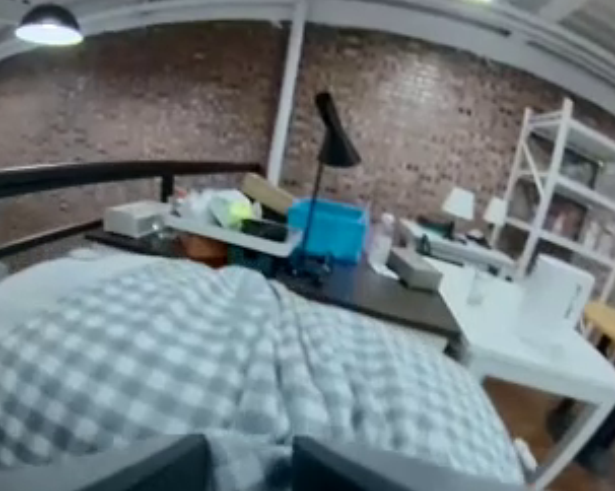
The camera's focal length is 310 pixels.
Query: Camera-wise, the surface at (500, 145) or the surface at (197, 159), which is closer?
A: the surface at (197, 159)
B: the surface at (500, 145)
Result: B
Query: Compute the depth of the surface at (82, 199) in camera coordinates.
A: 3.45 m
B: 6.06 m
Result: A
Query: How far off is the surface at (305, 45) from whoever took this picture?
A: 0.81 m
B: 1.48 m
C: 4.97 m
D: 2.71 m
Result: D
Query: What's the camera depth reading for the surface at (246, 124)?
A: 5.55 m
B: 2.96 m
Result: B
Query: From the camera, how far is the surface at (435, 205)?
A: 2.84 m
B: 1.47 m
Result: A
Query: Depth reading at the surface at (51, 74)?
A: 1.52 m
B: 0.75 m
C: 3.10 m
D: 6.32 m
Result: C
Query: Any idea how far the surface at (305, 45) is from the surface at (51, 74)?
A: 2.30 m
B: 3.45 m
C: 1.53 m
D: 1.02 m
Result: B
